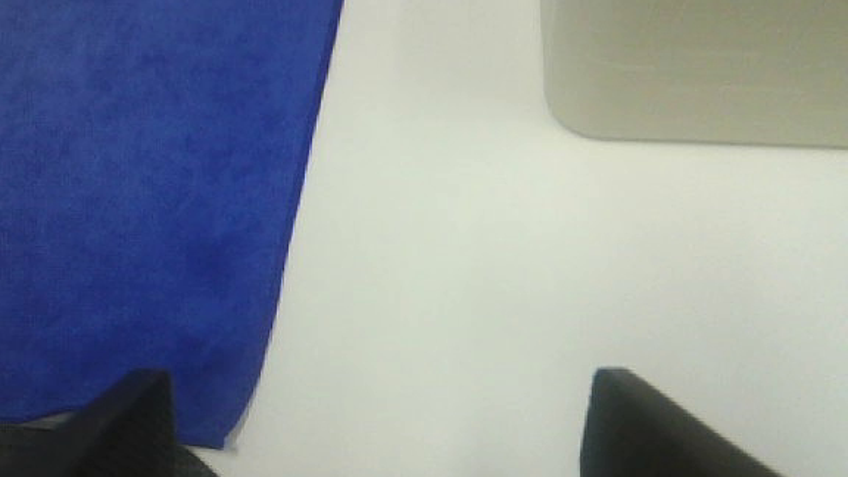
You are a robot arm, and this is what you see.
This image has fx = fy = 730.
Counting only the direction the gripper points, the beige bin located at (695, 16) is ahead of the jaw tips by 23.2 centimeters.
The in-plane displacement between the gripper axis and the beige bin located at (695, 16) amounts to 14.4 centimeters right and 4.4 centimeters up.
